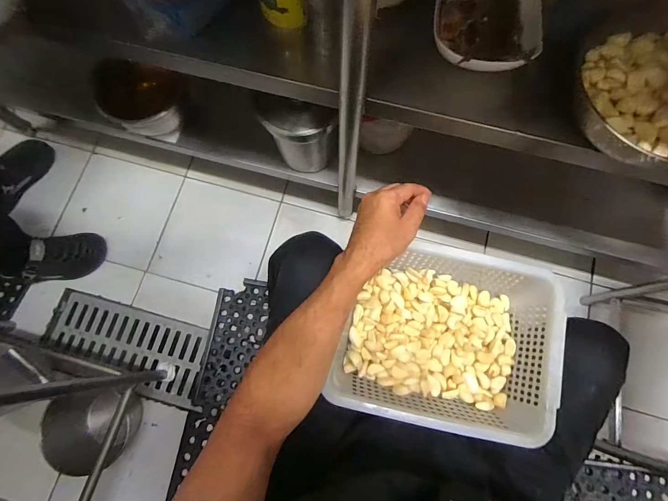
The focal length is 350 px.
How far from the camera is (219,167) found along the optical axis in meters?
1.074

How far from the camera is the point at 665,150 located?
0.427m

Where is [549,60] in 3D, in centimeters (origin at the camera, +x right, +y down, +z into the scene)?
(33.8, -29.9, 55.2)

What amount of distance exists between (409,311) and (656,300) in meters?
0.639

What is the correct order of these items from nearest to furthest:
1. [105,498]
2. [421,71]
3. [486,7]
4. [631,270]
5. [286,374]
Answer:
[286,374], [486,7], [421,71], [105,498], [631,270]

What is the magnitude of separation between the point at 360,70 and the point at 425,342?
15.40 inches

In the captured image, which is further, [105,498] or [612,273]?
[612,273]

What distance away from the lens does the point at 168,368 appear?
902 millimetres

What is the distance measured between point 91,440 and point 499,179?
4.064 ft

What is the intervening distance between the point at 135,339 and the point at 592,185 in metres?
1.236

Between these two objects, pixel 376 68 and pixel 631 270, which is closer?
pixel 376 68

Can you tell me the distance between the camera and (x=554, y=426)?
45.1 centimetres

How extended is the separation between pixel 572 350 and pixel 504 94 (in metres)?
0.412

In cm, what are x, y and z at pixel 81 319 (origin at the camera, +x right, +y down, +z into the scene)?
(-64.7, 17.6, 90.3)

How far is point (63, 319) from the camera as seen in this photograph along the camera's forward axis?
2.917 ft

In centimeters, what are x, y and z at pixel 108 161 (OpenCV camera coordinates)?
(-70.9, -28.0, 110.7)

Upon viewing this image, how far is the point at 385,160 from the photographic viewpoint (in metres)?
0.939

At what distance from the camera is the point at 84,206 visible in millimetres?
1058

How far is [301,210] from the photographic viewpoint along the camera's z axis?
102.1 centimetres

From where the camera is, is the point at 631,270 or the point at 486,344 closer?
the point at 486,344

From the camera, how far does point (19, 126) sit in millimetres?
1122

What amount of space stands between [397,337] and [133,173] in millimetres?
1071

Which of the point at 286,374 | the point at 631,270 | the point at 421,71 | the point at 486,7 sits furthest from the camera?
the point at 631,270
